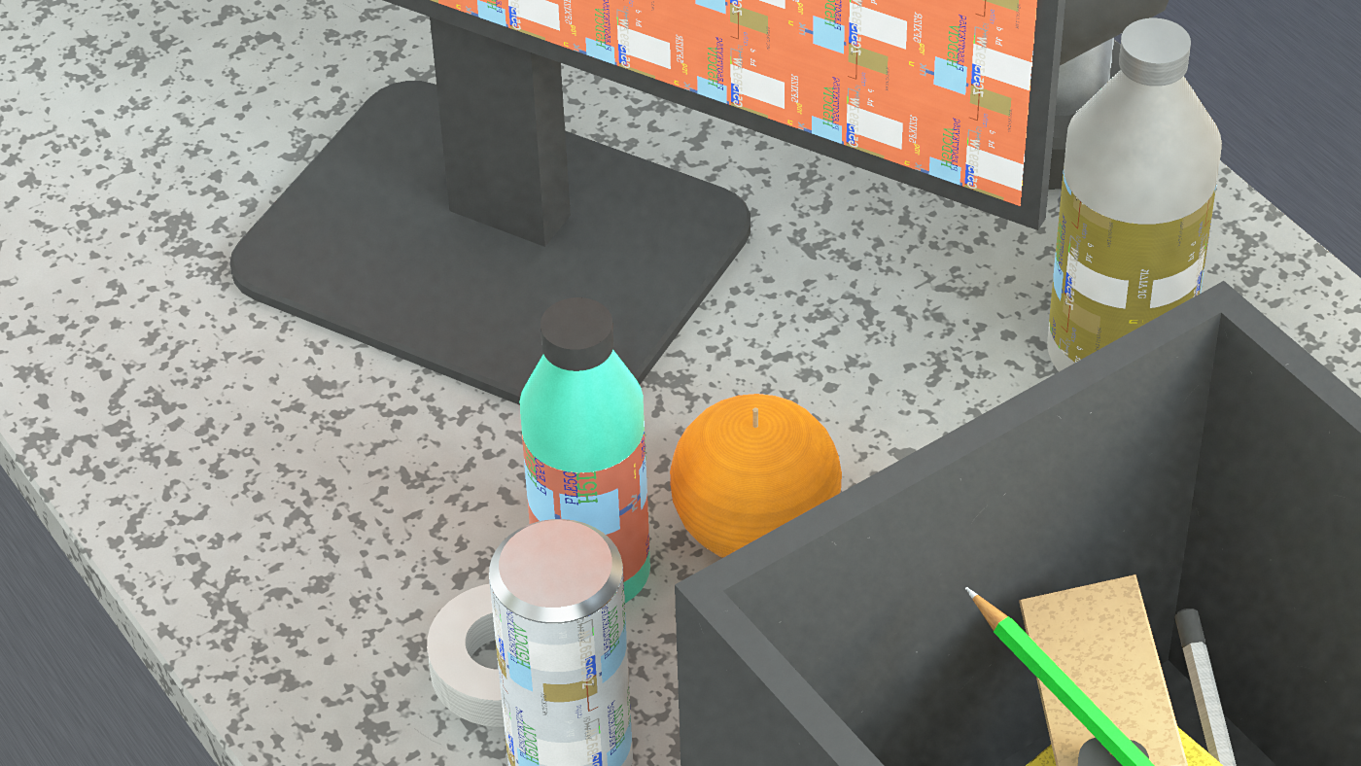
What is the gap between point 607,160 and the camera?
157.4 cm

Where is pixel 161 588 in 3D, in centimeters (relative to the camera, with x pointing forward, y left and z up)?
(140.3, 23.3, -9.2)

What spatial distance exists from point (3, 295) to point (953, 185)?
488mm

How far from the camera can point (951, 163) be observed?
133.9cm

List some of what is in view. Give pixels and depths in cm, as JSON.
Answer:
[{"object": "monitor", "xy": [612, 220], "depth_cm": 154.5}, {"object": "bottle", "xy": [1133, 197], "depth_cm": 137.6}]

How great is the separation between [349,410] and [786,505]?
0.237 m

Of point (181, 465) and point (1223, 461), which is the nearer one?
point (1223, 461)

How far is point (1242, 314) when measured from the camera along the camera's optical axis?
1201mm

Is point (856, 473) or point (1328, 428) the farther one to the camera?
point (856, 473)

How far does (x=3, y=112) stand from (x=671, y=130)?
1.142 feet

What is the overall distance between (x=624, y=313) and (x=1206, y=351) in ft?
1.212

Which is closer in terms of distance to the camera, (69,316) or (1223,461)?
(1223,461)

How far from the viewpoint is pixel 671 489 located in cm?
139.4

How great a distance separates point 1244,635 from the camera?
1.295m

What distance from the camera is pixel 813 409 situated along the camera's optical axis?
4.821 ft

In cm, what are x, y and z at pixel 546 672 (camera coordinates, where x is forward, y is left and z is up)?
(124.3, 5.3, -11.5)

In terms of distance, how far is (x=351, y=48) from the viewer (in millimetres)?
1653

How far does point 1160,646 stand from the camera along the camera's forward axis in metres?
1.348
